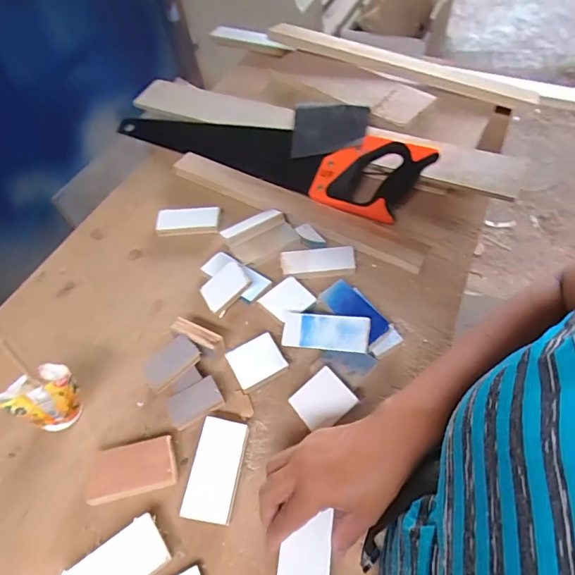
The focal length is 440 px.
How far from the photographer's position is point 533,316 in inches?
14.54

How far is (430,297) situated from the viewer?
540 millimetres

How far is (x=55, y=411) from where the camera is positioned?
0.437 m

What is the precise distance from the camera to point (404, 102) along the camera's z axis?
695 millimetres

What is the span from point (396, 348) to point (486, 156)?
307 mm

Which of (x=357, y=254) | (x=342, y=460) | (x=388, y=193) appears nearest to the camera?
(x=342, y=460)

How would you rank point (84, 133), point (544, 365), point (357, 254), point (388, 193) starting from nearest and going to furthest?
point (544, 365)
point (357, 254)
point (388, 193)
point (84, 133)

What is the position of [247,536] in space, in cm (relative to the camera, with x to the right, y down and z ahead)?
(-3.6, 22.4, 39.3)

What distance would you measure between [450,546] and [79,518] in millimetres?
336

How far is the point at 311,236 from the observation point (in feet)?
1.919

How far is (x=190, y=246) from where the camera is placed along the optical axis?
603mm

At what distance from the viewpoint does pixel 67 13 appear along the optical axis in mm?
930

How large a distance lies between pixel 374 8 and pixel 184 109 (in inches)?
68.38

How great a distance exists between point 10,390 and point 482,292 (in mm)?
1410

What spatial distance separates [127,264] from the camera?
58.4cm

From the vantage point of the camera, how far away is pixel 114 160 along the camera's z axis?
3.423ft

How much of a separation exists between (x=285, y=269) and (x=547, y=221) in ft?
5.043

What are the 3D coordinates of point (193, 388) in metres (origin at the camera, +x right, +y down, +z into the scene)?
(-0.099, 0.107, 0.460)

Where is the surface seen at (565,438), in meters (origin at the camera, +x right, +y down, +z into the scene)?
(0.132, 0.072, 0.208)

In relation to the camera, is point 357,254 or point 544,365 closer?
point 544,365

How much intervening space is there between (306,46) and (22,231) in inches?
27.09

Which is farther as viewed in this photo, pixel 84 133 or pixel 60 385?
pixel 84 133

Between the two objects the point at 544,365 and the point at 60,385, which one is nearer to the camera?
the point at 544,365
